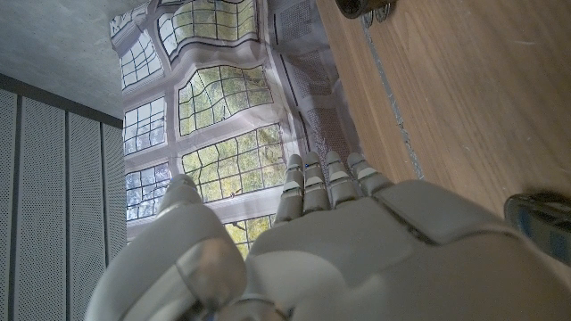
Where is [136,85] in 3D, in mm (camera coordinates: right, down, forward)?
(-570, -293, 785)

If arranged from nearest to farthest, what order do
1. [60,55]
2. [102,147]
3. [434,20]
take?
[434,20] < [60,55] < [102,147]

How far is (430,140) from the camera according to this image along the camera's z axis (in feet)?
0.789

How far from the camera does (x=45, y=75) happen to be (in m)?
1.083

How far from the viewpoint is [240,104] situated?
0.583m

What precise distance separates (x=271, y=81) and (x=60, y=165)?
1405mm

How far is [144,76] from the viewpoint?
2.552ft

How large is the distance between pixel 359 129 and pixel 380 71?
0.745ft

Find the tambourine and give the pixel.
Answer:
(366,9)

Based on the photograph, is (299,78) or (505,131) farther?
(299,78)

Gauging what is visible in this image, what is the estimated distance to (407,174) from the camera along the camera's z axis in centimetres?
32.6

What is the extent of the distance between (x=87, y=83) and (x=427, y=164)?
1.719 metres

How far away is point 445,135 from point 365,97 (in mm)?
243

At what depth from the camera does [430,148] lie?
9.64 inches

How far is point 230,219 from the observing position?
1.855ft

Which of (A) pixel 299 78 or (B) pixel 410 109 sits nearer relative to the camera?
(B) pixel 410 109

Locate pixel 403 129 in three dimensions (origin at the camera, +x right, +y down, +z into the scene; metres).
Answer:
(0.184, -0.050, 0.297)

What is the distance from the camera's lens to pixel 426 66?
21.3 centimetres
